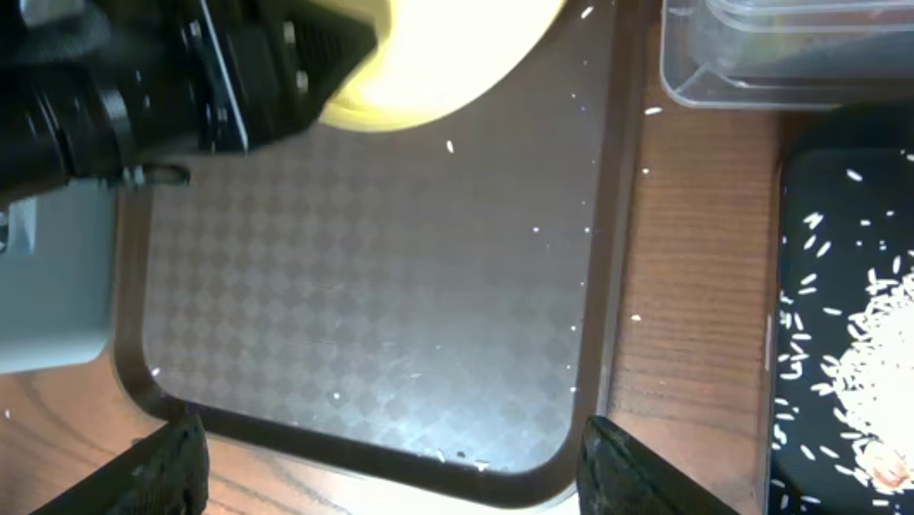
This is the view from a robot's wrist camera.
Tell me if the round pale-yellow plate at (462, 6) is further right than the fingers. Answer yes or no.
yes

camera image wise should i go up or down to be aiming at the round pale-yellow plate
up

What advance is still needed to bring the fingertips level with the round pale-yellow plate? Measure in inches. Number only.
9.6

